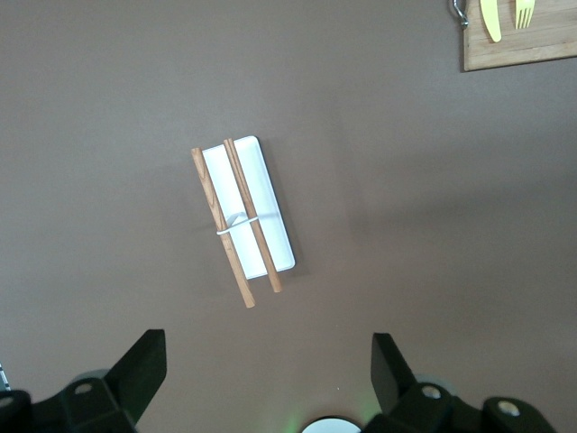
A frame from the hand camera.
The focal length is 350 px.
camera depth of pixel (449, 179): 0.585 m
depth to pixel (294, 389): 0.691 m
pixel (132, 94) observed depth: 0.583 m
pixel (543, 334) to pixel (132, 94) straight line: 0.844 m
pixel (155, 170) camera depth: 0.610 m
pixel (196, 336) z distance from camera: 0.678 m
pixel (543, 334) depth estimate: 0.636 m
